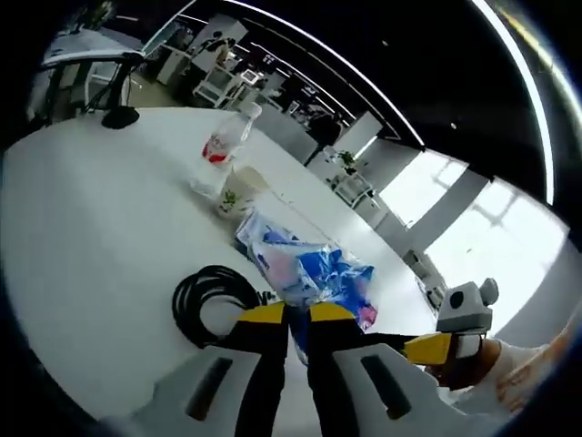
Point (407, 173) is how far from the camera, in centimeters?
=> ~384.1 centimeters.
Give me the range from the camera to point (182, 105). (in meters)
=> ~2.413 meters.
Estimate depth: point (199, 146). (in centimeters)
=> ~41.9 centimeters.
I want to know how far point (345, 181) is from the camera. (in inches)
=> ~128.9 inches.
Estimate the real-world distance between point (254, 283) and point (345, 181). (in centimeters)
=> ~322.6 centimeters.
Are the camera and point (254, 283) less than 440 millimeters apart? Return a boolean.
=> True
